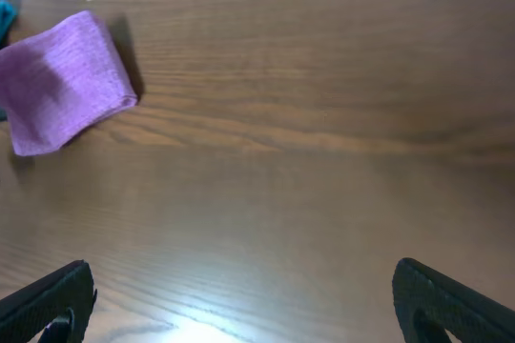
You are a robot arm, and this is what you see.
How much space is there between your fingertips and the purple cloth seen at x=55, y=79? The separation between the fingertips and the purple cloth seen at x=55, y=79 measures 36.7 cm.
